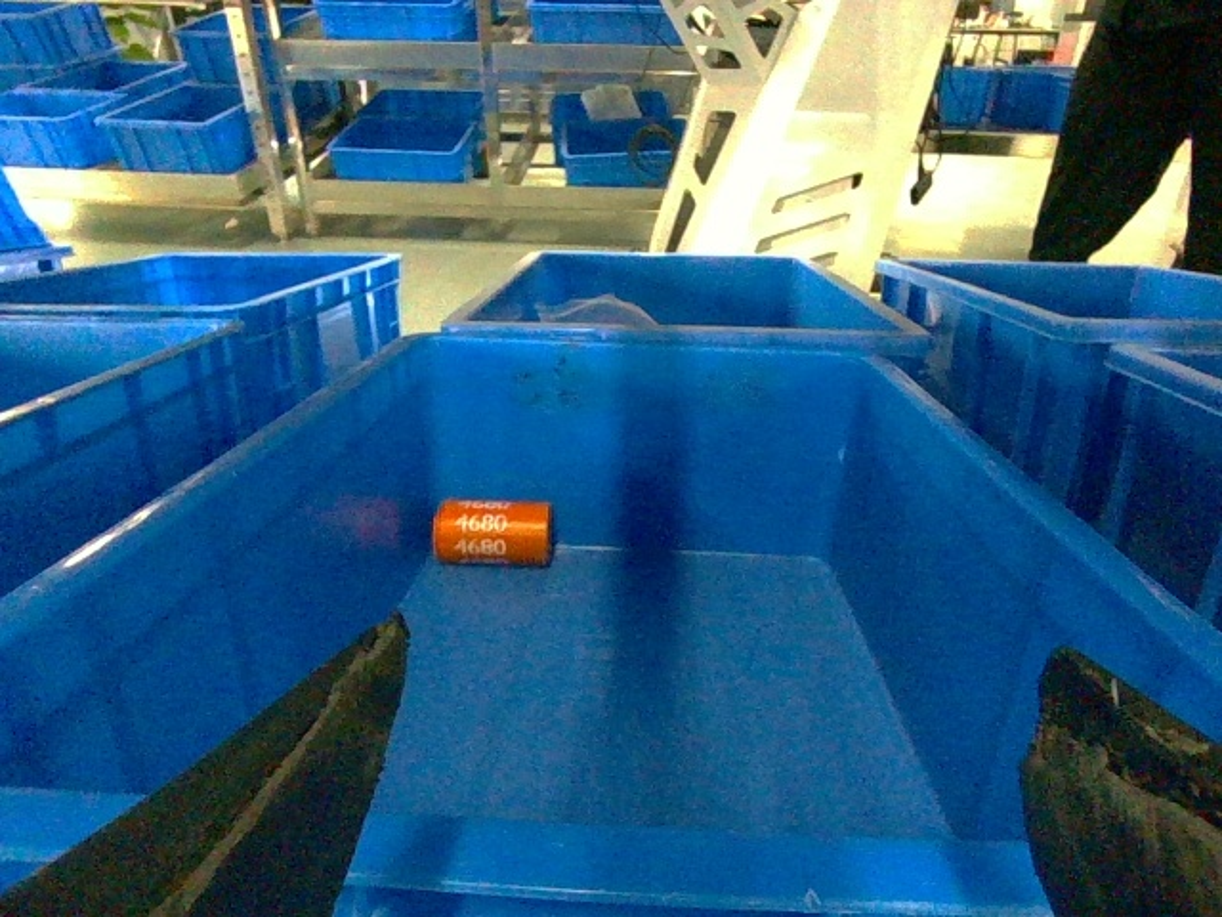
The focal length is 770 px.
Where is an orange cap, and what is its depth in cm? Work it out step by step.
Position in the image: (493, 533)
Opposite edges: (432, 531), (552, 534)
Size in the image = √((552 − 432)² + (534 − 531)²) = 120 px
Physical size ≈ 8.2 cm
Distance = focal length × physical size ÷ size in the image = 770 × 8.2 ÷ 120 = 52.6 cm
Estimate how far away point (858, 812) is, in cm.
34.4
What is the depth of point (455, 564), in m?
0.53
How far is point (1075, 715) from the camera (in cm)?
8.9
